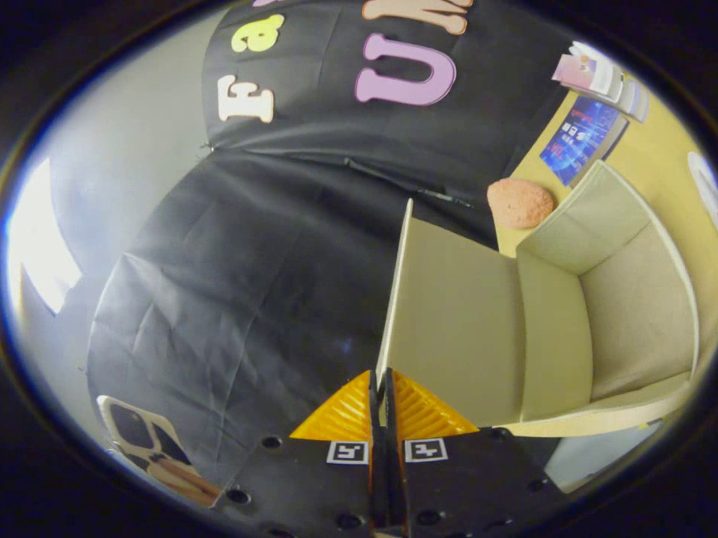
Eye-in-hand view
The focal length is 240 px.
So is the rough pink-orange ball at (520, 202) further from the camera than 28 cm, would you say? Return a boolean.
True

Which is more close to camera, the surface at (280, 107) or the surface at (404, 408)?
The surface at (404, 408).

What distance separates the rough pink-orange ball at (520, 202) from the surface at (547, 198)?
6.9 cm.

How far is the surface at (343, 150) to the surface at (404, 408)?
96.5 cm.

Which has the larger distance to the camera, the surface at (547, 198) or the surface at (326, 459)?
The surface at (547, 198).

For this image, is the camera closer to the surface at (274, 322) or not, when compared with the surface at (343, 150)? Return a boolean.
True

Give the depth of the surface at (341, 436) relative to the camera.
7.4 cm.

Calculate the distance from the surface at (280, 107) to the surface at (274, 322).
88.2 cm.

